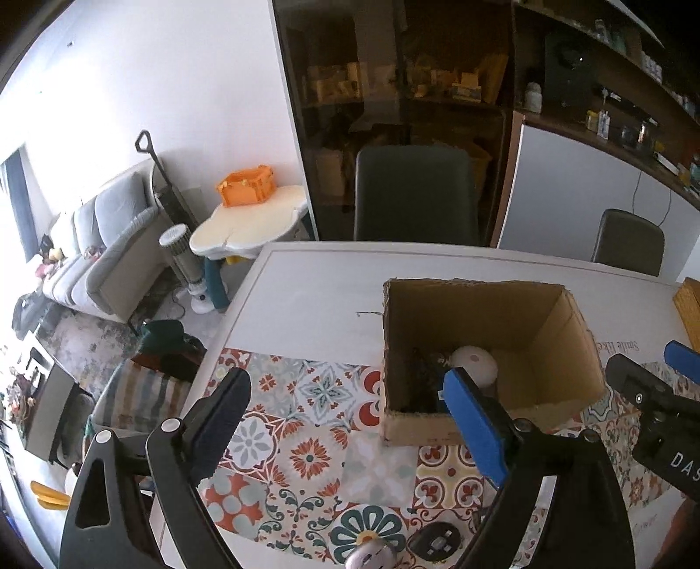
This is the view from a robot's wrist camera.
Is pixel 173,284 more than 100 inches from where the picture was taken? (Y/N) N
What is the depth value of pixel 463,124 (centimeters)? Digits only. 82
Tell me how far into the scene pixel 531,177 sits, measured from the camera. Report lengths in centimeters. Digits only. 73
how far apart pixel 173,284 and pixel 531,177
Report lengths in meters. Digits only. 2.24
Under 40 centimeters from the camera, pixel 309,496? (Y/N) Y
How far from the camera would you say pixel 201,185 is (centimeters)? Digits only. 152
